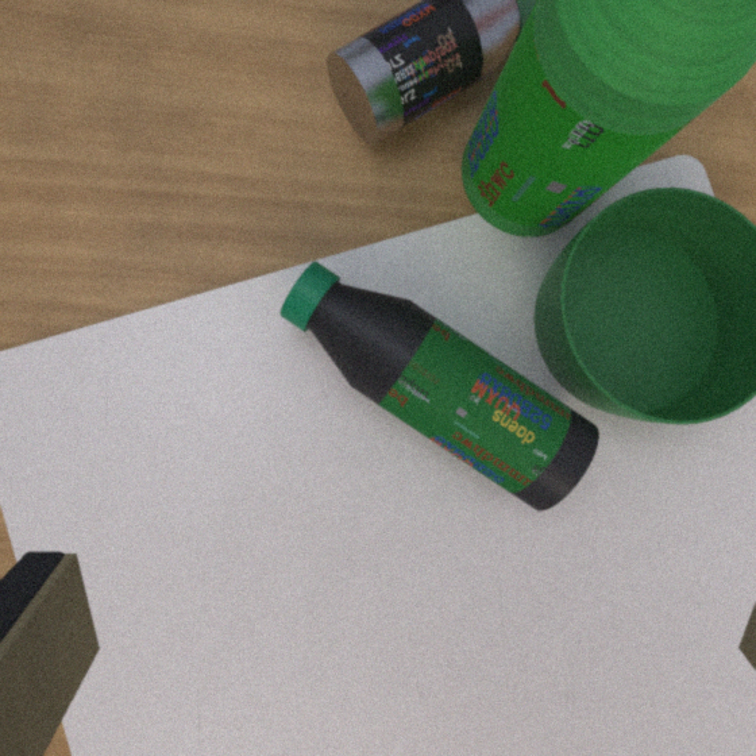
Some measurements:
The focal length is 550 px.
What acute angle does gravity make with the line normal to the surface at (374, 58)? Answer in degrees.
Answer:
2°
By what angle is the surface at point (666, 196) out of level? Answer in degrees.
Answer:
86°
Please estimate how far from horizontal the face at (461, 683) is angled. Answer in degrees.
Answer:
0°
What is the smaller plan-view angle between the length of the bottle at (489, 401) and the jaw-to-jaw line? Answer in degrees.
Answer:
33°
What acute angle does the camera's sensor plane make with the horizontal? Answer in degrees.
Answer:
7°
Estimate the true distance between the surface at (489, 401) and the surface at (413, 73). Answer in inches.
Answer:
6.0 in
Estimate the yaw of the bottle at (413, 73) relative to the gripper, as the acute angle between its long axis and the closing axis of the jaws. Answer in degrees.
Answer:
34°
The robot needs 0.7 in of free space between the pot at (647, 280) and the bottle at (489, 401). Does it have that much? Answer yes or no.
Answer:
no
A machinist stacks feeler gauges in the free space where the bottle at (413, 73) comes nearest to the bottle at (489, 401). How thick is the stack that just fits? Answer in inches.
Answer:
2.7 in
